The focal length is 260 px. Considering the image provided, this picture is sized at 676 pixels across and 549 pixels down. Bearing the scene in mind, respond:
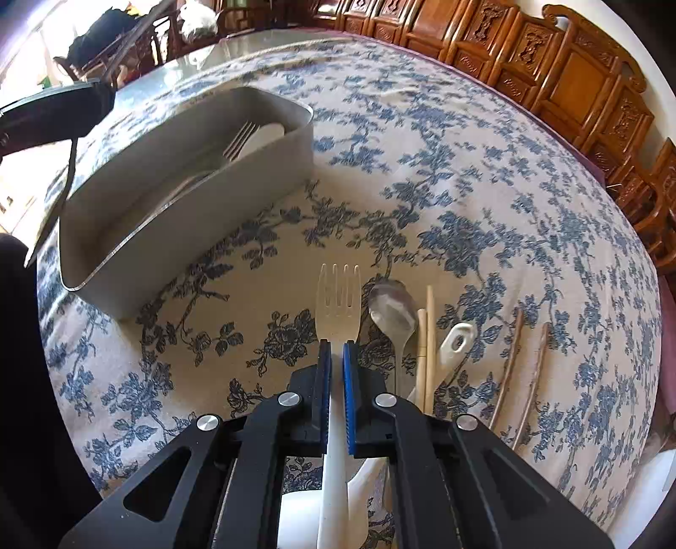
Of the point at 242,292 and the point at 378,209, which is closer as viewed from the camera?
the point at 242,292

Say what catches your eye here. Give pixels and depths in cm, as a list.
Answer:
- white spoon (264, 133): 19.1 cm
- metal fork (238, 141): 20.1 cm
- pale plastic fork (338, 295): 15.1 cm
- grey tray (185, 210): 12.6 cm
- metal spoon (392, 308): 15.0 cm

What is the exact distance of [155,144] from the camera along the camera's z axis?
0.165 meters

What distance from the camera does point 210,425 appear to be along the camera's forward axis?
6.2 cm

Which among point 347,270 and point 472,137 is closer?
point 347,270

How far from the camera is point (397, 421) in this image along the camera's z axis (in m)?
0.067

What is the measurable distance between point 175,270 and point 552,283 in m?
0.302

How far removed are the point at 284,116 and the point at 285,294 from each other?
150 millimetres

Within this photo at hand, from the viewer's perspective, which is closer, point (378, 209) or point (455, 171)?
point (378, 209)

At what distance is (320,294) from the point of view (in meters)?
0.151

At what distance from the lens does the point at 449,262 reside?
6.78 inches

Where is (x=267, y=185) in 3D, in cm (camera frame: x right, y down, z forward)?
(-4.7, -6.8, 16.4)

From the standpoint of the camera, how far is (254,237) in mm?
172

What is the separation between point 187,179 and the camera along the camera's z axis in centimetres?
18.5

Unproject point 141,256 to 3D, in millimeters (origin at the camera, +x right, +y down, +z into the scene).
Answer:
(-112, -16, 118)

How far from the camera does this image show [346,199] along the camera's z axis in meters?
0.191

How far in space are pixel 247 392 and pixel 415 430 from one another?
100mm

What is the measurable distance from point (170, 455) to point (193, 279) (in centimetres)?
13.0
